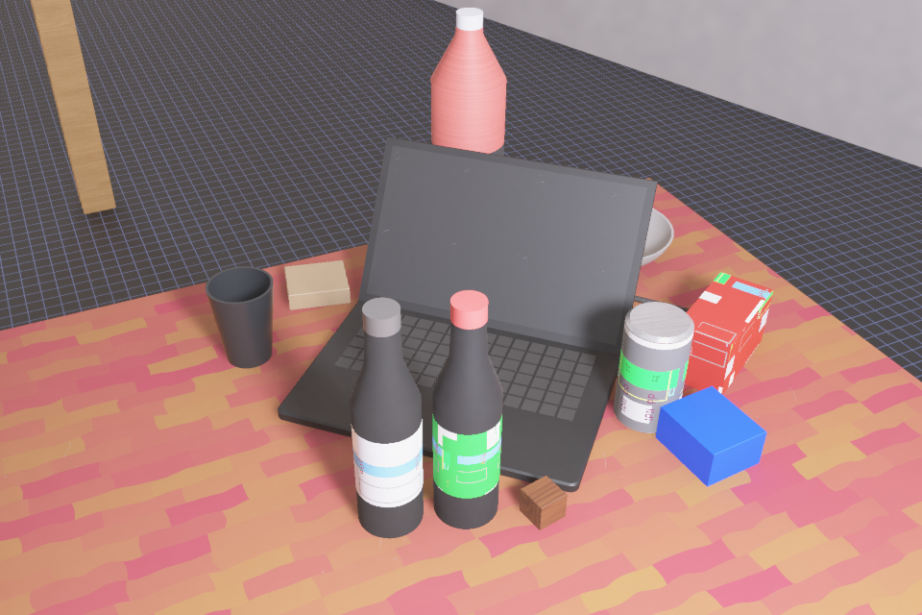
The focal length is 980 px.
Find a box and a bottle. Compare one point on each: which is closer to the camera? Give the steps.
Box: at (710, 435), depth ≈ 92.8 cm
Bottle: at (386, 429), depth ≈ 80.1 cm
Comparison: 80.1 < 92.8
Closer: bottle
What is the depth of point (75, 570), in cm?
84.5
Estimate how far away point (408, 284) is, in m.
1.141
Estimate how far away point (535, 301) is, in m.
1.100
